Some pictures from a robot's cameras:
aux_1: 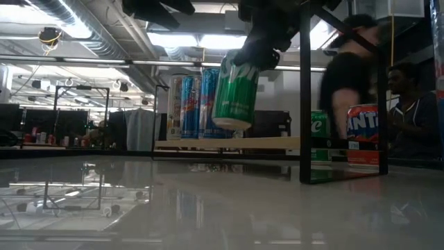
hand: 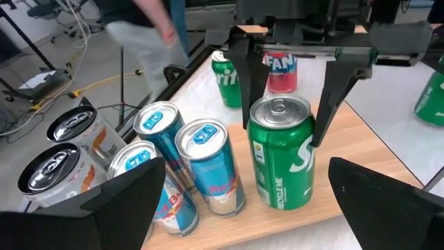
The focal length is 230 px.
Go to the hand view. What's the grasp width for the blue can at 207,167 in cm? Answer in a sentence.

To fit around the blue can at 207,167, the fingers should spread 4.3 centimetres.

